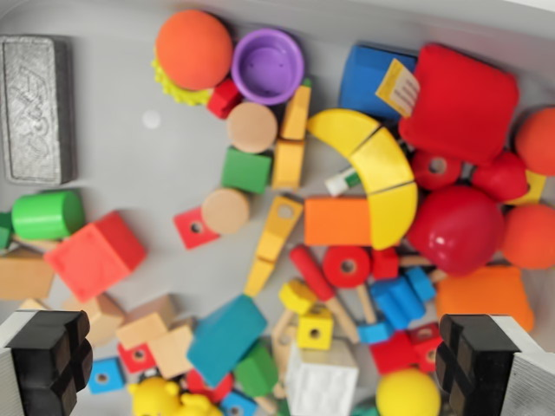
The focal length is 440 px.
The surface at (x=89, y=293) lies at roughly 39.5 cm from the camera.
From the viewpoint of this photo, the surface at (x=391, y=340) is 44.9 cm away.
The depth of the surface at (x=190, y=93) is 39.7 cm.
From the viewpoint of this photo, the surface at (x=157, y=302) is 43.9 cm away.
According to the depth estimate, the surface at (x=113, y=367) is 45.9 cm from the camera.
